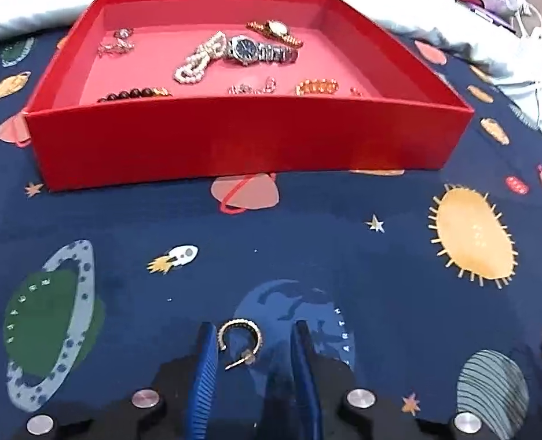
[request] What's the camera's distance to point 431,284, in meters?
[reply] 0.164 m
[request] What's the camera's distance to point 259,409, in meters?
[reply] 0.116 m
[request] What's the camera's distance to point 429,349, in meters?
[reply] 0.141 m
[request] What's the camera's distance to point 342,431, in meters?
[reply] 0.070 m
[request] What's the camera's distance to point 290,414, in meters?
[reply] 0.116 m
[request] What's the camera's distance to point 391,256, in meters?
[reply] 0.171 m
